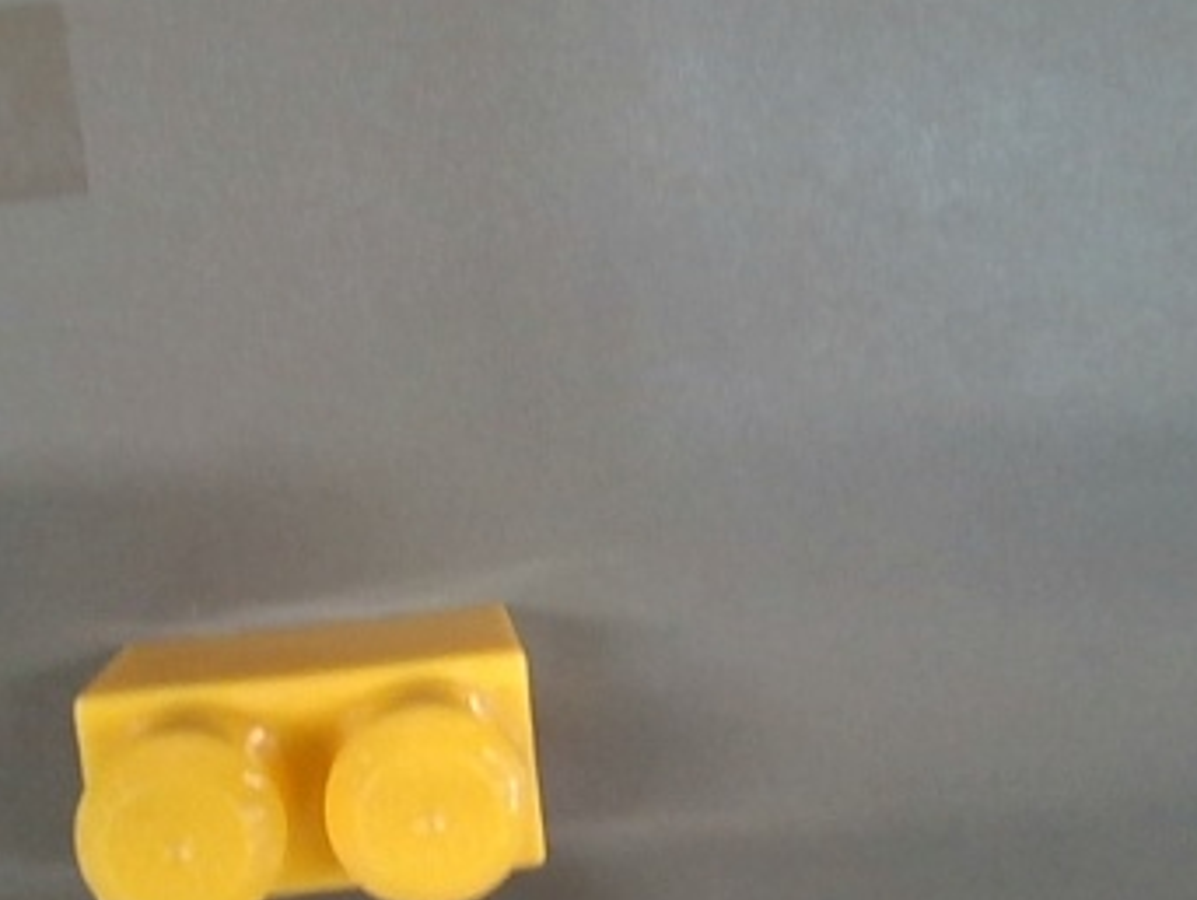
[request] Check the length of the small yellow plastic two-stud block. In centimeters, please. Tell me briefly.
[reply] Somewhere around 5.9 centimetres.
[request] Could you tell me the width of the small yellow plastic two-stud block (centimeters)? Tell me briefly.
[reply] About 3.9 centimetres across.
[request] In this picture, how far from the camera is the small yellow plastic two-stud block (centimeters)? Answer in a sentence.
[reply] It's roughly 17.7 centimetres from the lens.
